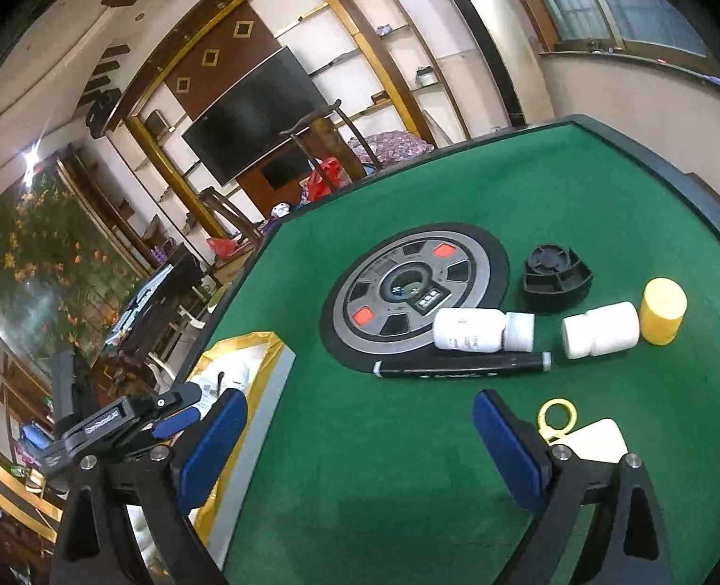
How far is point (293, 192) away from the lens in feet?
8.04

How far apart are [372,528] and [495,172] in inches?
20.02

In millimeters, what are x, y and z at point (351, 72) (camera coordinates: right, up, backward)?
(-64, 1636, -1703)

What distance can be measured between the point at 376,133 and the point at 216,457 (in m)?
2.35

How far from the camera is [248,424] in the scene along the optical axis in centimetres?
24.6

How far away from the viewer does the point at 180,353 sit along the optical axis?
2.39m

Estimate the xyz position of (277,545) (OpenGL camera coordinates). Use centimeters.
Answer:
(-7.1, -21.3, -16.8)

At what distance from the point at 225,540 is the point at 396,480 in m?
0.17

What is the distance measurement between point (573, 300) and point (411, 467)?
19.1 centimetres

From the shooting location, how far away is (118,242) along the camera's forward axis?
8.124 ft

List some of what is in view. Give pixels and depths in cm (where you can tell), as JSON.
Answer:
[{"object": "black lid", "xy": [558, 277], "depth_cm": 19.7}, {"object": "tray", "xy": [273, 362], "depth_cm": 30.1}, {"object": "black marker", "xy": [461, 367], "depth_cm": 21.0}, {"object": "white bottle", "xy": [480, 330], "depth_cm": 20.5}, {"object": "yellow-ringed white tag", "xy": [593, 437], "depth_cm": 12.2}, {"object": "yellow cap", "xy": [664, 310]}]

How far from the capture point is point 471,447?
17.0cm

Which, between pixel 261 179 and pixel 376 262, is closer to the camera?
pixel 376 262

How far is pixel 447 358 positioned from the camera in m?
0.22

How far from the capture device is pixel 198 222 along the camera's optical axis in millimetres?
2728

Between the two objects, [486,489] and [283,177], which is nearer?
[486,489]

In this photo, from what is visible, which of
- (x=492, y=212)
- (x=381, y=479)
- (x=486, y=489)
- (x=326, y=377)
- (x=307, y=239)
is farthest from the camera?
(x=307, y=239)

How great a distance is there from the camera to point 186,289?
1.70m
